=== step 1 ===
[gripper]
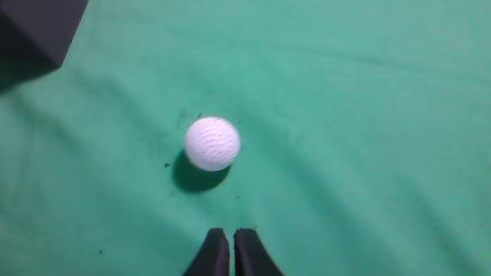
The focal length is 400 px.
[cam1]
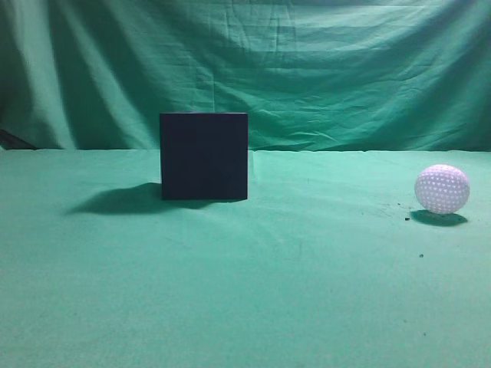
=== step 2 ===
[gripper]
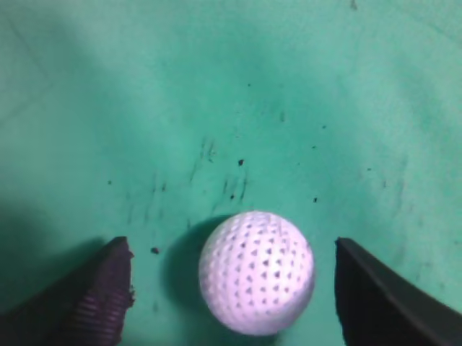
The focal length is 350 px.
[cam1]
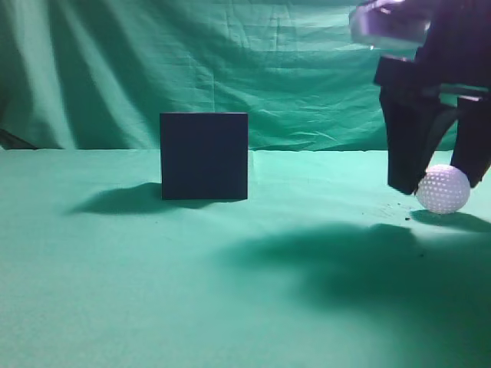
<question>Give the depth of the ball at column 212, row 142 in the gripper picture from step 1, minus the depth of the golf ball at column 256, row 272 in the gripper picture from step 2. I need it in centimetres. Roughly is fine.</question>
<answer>16</answer>
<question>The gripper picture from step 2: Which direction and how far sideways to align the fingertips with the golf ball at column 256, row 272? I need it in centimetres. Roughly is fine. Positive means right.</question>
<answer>+1</answer>
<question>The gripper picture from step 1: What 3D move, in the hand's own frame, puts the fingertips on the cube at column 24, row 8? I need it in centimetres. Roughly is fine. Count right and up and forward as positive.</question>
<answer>[-14, +4, +20]</answer>
